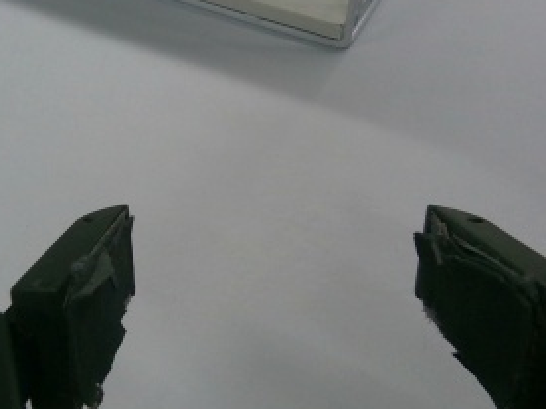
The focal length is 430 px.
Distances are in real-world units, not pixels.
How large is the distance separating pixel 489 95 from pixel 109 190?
0.193 m

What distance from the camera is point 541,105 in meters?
0.222

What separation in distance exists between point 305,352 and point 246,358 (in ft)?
0.073

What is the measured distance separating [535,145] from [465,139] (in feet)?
0.101

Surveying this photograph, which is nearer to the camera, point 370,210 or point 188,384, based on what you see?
point 188,384

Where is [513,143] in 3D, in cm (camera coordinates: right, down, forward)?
(11.2, -2.9, 21.1)

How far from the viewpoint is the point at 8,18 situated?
26.2cm

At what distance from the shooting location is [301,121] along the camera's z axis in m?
0.216

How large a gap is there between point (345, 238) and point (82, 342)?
132 millimetres

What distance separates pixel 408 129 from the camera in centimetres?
21.4

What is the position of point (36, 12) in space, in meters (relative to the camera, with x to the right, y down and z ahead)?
(-0.152, -0.124, 0.264)

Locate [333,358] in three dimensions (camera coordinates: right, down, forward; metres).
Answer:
(0.022, 0.057, 0.161)

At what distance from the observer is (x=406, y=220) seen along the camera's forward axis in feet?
0.622

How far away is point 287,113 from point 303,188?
4.5 cm

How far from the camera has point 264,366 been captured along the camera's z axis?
159mm

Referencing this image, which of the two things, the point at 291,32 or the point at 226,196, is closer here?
the point at 226,196

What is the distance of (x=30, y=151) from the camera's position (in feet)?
0.682

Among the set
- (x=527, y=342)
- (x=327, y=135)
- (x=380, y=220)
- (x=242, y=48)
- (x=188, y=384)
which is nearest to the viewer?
(x=527, y=342)

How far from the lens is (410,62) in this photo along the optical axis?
236 millimetres

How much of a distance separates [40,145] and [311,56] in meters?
0.151

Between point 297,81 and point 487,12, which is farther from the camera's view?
point 487,12

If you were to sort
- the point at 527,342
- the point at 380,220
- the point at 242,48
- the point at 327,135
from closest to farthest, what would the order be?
the point at 527,342 < the point at 380,220 < the point at 327,135 < the point at 242,48

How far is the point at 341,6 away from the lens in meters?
0.239
